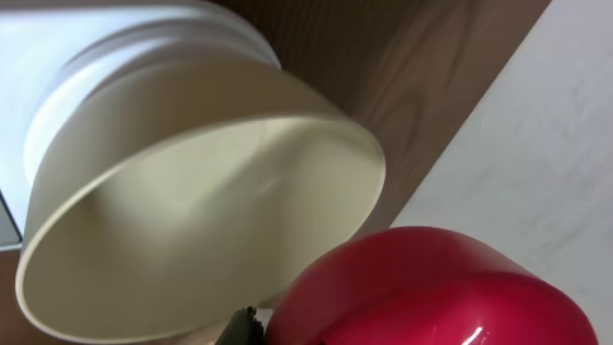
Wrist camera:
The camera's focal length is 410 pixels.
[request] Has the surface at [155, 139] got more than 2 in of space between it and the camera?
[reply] Yep
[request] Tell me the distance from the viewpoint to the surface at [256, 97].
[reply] 14.0 cm from the camera.
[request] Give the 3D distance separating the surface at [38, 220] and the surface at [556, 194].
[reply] It comes to 39.6 cm.
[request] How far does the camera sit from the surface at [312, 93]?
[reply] 16.6 cm or so.
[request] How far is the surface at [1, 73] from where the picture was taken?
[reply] It's roughly 15.7 cm from the lens.
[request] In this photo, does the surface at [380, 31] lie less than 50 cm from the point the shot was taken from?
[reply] Yep
